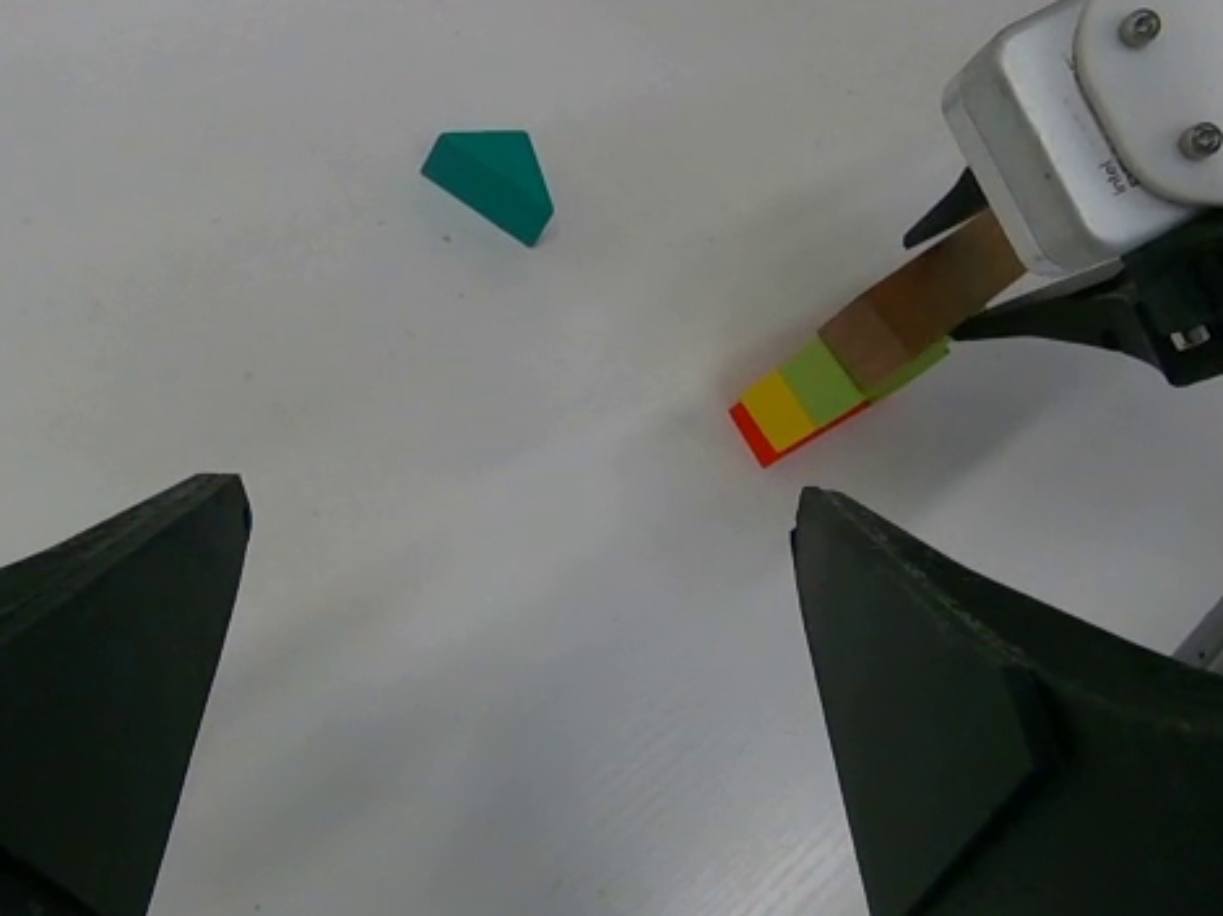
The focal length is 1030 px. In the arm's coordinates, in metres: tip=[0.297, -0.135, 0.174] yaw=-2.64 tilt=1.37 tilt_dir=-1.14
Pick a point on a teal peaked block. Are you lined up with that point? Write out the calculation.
Teal peaked block: at (493, 170)
Where the gripper would land, going straight down: (330, 703)
Gap right in the image: about 0.031 m
Gap up in the image: about 0.175 m
Image right, in the arm's axes = (cos(yaw), sin(yaw)) = (cos(-2.64), sin(-2.64)) = (-0.877, -0.481)
Image up, in the arm's axes = (-sin(yaw), cos(yaw)) = (0.481, -0.877)
Move = gap right * image right + gap up * image up = 0.031 * (-0.877, -0.481) + 0.175 * (0.481, -0.877) = (0.057, -0.168) m
Target = tip + move = (0.297, -0.135) + (0.057, -0.168) = (0.354, -0.303) m
Distance to move = sqrt(0.057^2 + (-0.168)^2) = 0.177 m
Lined up (within 0.02 m)? 0.177 >= 0.02, so no
